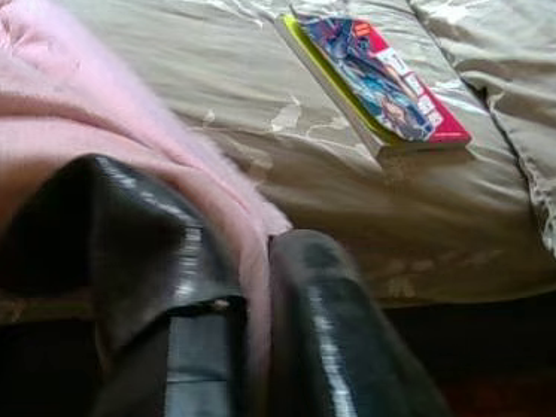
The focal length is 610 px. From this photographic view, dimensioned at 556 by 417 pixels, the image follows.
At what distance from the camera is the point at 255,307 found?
79 millimetres

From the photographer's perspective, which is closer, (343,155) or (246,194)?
(246,194)

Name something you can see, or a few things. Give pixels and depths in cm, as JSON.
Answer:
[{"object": "pillow", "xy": [531, 48], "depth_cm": 84.0}, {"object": "book", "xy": [374, 78], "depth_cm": 71.1}]

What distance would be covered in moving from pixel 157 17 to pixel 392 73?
285 mm

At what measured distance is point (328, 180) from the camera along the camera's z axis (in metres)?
0.66

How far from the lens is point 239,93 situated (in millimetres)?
651

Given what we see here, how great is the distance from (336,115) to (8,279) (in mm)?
652

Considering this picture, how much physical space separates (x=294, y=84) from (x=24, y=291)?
65.8 centimetres

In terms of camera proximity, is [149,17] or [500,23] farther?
[500,23]

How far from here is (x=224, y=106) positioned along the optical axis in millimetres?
620

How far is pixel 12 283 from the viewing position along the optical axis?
0.301ft

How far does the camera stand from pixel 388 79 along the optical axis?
0.72 m

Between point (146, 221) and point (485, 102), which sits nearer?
point (146, 221)

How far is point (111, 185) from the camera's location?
0.258 ft

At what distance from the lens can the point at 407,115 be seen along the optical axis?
2.267ft

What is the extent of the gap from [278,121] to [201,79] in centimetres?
9.4

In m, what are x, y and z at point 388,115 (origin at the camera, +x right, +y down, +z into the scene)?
(0.118, -0.101, 0.675)

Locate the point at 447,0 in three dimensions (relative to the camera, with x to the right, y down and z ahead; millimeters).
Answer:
(234, -290, 872)
